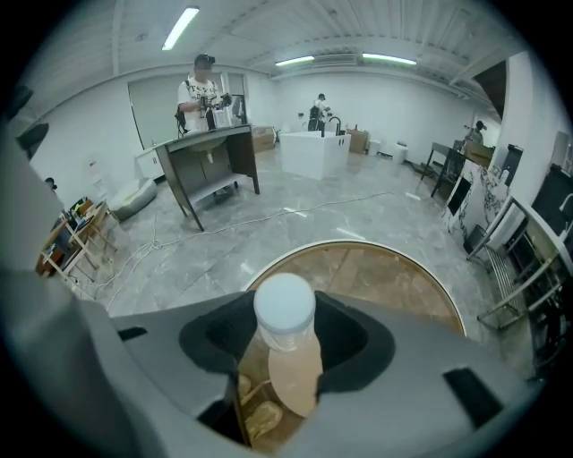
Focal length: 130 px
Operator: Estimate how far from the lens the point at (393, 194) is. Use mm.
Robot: Estimated at 1449 millimetres.
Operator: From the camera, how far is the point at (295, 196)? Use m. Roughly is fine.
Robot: The point at (295, 196) sits about 1.42 metres away.
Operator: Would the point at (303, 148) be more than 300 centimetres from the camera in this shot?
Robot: no
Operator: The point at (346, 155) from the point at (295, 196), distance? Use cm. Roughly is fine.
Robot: Close to 170 centimetres.
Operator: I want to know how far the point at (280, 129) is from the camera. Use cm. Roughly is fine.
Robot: 454 centimetres from the camera.
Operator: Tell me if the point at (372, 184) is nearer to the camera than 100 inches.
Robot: yes
